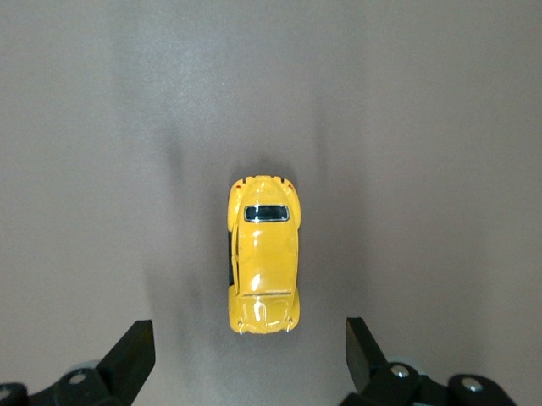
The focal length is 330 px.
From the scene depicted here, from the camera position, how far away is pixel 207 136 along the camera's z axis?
21.6cm

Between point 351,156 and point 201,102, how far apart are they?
0.351 ft

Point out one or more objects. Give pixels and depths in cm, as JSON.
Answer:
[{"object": "car", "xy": [263, 254], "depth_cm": 19.9}]

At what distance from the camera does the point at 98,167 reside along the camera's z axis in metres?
0.21

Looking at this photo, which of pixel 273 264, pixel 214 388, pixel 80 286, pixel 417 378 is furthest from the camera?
pixel 214 388

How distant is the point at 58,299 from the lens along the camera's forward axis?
0.727 ft

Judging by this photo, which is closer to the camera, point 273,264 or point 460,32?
point 273,264

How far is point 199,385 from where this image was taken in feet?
0.80

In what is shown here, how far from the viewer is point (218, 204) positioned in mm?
224

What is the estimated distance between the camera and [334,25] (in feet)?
0.70

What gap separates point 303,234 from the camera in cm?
23.4

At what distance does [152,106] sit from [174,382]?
197mm

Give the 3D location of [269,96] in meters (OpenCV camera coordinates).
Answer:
(-0.002, -0.071, 0.216)

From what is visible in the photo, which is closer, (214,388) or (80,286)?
(80,286)

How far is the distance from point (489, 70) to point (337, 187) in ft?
0.44

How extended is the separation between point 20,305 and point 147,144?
5.52 inches

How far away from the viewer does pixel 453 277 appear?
0.25m

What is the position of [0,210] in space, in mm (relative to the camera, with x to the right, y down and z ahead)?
(-176, 4, 209)
